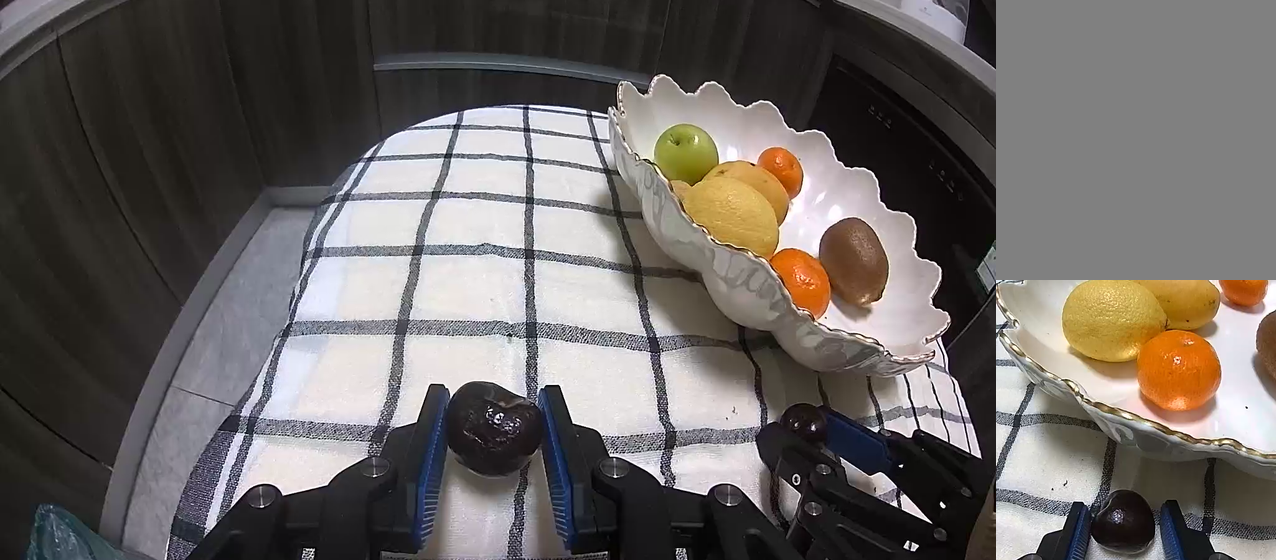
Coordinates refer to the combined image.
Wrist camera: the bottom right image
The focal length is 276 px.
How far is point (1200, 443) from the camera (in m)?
0.081
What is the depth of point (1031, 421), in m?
0.161
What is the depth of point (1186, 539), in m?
0.091
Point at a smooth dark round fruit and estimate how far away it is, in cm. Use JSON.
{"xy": [1125, 527], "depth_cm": 10.5}
